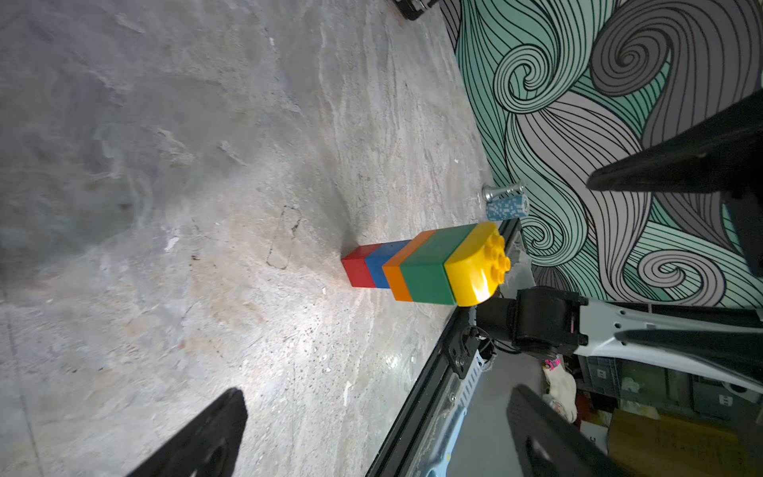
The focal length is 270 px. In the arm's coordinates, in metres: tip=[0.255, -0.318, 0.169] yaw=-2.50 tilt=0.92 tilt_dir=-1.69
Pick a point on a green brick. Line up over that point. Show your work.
Green brick: at (425, 275)
Spot straight below the gripper: (239, 335)
Error right in the image: about 0.091 m
Error up in the image: about 0.043 m
Image right, in the arm's axes = (cos(yaw), sin(yaw)) = (cos(-2.50), sin(-2.50)) = (-0.801, -0.598)
Image up, in the arm's axes = (-sin(yaw), cos(yaw)) = (0.598, -0.801)
Move = error right * image right + error up * image up = 0.091 * (-0.801, -0.598) + 0.043 * (0.598, -0.801) = (-0.047, -0.089) m
New position = tip + move = (0.255, -0.318) + (-0.047, -0.089) = (0.208, -0.407) m
Distance to move = sqrt((-0.047)^2 + (-0.089)^2) = 0.101 m
Already lined up (within 0.02 m)? 0.101 >= 0.02, so no
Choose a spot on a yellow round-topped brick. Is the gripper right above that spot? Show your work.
Yellow round-topped brick: at (478, 265)
Spot straight below the gripper: (239, 335)
Error right in the image: about 0.099 m
Error up in the image: about 0.049 m
Image right, in the arm's axes = (cos(yaw), sin(yaw)) = (cos(-2.50), sin(-2.50)) = (-0.801, -0.598)
Image up, in the arm's axes = (-sin(yaw), cos(yaw)) = (0.598, -0.801)
Move = error right * image right + error up * image up = 0.099 * (-0.801, -0.598) + 0.049 * (0.598, -0.801) = (-0.050, -0.098) m
New position = tip + move = (0.255, -0.318) + (-0.050, -0.098) = (0.205, -0.416) m
Distance to move = sqrt((-0.050)^2 + (-0.098)^2) = 0.110 m
Lined up (within 0.02 m)? 0.110 >= 0.02, so no
